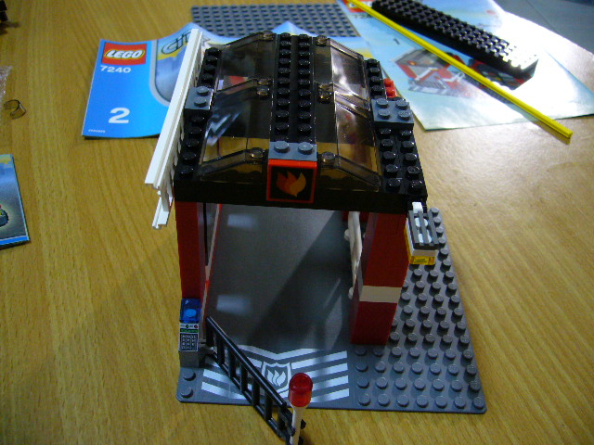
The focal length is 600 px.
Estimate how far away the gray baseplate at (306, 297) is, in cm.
29.2
